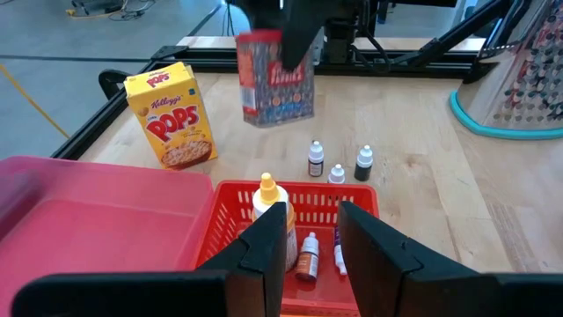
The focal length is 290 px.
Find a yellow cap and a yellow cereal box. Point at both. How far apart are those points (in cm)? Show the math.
Yellow cap: at (268, 188), depth ≈ 20.7 cm
Yellow cereal box: at (163, 91), depth ≈ 30.0 cm
Difference across the image ≈ 15.0 cm
Depth difference = 30.0 − 20.7 = 9.3 cm
Distance = √(difference across the image² + depth difference²) = √(15.0² + 9.3²) = 17.6 cm
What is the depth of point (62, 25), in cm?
336.4
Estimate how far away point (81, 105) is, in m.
2.104
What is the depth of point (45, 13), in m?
3.729
